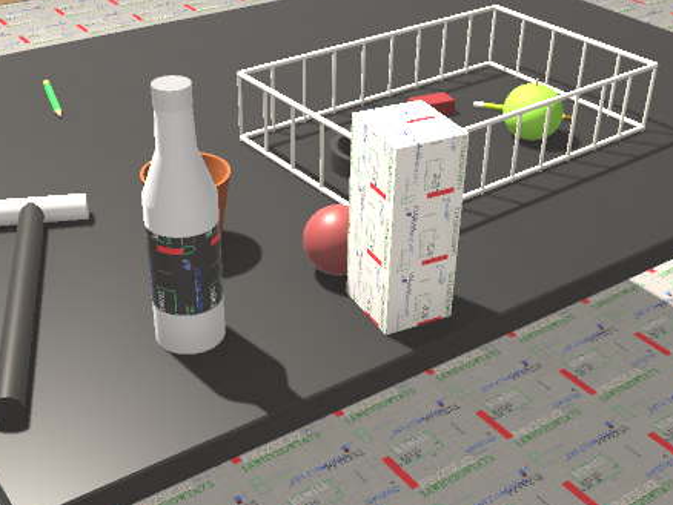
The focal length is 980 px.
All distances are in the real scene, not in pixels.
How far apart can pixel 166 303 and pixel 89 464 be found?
15.0cm

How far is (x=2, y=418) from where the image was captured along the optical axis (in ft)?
2.440

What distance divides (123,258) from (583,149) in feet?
1.817

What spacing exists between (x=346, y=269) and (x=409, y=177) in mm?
157

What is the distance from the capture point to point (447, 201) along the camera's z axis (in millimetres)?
808

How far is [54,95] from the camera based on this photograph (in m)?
1.264

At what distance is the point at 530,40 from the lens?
4.889 feet

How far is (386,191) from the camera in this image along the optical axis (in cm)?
78.7

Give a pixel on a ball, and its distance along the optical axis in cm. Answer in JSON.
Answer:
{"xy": [328, 240], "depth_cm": 89.0}

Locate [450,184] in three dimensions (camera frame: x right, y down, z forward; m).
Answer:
(0.093, -0.055, 0.800)

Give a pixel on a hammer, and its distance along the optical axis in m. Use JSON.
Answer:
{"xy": [22, 287], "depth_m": 0.858}

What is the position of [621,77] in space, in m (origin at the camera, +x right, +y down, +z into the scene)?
(0.330, -0.202, 1.139)

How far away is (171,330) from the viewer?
813 millimetres

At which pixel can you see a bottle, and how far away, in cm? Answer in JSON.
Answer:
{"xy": [182, 227], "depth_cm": 75.9}

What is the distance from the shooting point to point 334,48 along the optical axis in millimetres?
1202

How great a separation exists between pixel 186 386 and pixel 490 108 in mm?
645

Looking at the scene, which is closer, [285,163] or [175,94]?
[175,94]

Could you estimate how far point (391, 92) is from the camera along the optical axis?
1.296 meters
